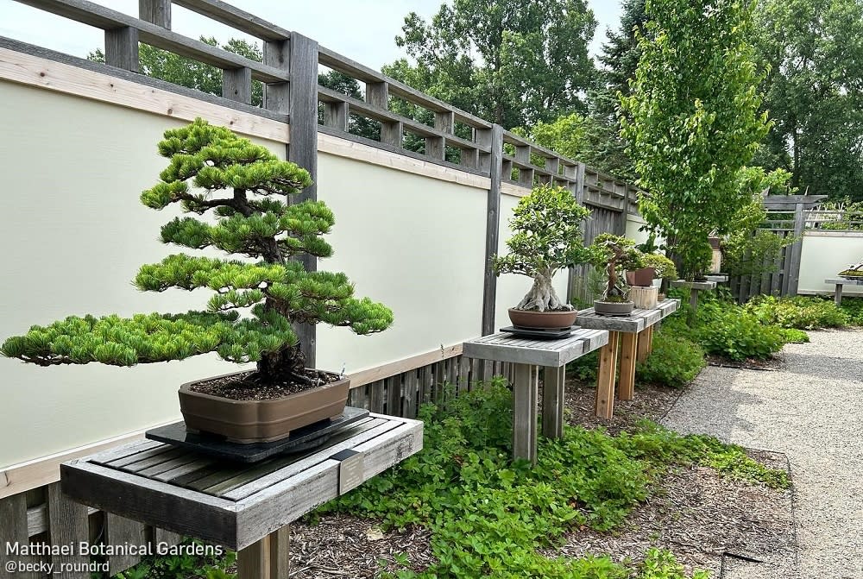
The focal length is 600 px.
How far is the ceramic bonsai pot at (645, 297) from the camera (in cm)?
560.5
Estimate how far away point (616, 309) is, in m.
4.85
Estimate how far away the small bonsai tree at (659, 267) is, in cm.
596.5
